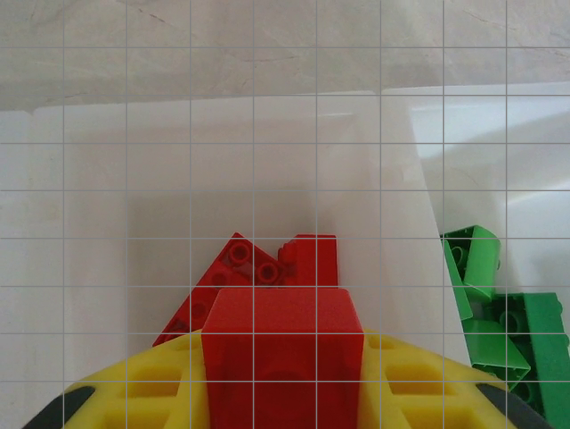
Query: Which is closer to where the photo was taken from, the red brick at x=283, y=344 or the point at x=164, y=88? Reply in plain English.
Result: Of the point at x=164, y=88 and the red brick at x=283, y=344, the one nearer the lens is the red brick at x=283, y=344.
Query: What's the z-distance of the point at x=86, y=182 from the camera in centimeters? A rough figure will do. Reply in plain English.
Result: Seen from the camera, the point at x=86, y=182 lies at a depth of 13 centimetres.
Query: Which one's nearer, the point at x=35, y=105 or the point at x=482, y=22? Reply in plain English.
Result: The nearer to the camera, of the point at x=35, y=105 and the point at x=482, y=22, is the point at x=35, y=105.
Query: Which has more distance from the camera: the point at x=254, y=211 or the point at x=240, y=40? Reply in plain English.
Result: Of the point at x=240, y=40 and the point at x=254, y=211, the one sitting further away is the point at x=240, y=40.
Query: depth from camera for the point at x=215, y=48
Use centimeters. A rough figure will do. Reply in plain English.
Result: Measured from the camera, the point at x=215, y=48 is 22 centimetres away.
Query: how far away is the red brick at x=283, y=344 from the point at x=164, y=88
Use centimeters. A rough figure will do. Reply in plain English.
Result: In the real scene, the point at x=164, y=88 and the red brick at x=283, y=344 are separated by 18 centimetres, point to point.
